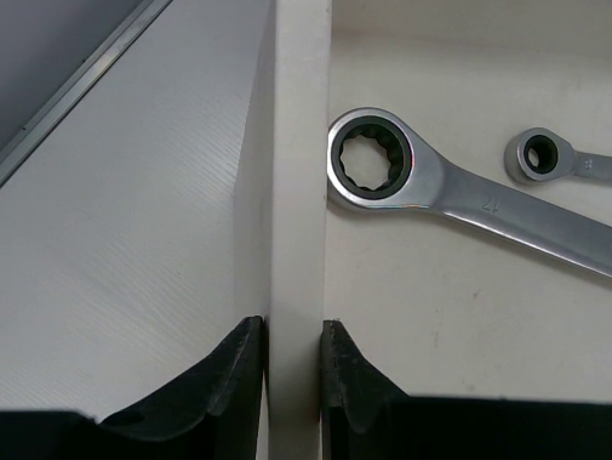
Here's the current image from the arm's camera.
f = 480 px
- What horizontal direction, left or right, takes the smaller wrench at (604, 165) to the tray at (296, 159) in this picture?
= left
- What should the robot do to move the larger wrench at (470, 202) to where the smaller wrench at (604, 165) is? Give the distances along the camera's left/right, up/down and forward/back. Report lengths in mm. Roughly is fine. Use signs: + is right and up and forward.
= 52, 15, 13
